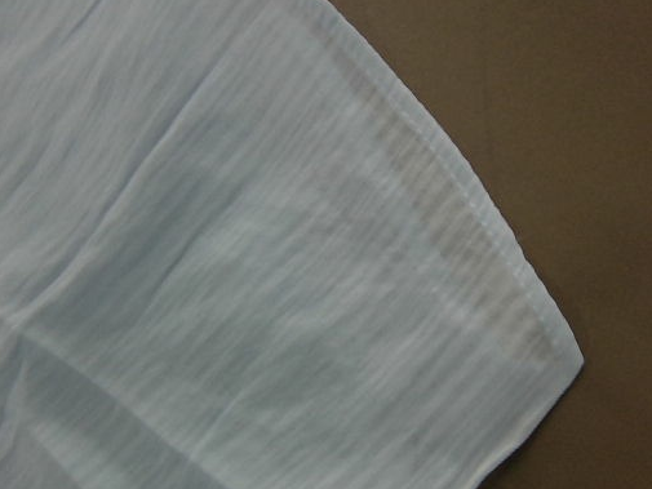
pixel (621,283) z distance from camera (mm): 174
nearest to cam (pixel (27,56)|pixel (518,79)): pixel (518,79)
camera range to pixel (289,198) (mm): 199
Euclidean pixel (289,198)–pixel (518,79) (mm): 81
